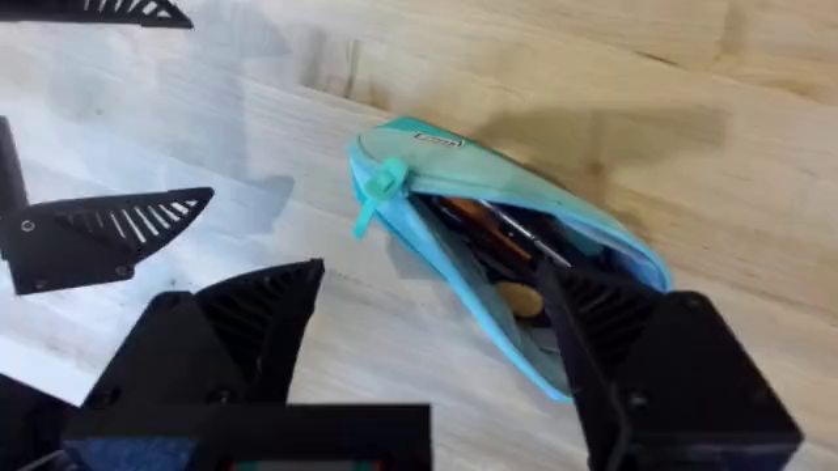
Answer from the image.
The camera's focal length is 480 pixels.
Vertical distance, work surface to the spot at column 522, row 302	2.1 centimetres.
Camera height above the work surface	37.0 centimetres.
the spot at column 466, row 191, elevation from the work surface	9.6 centimetres.
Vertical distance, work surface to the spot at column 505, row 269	3.6 centimetres.
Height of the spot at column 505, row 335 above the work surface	9.1 centimetres.
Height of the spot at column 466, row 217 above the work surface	4.6 centimetres.
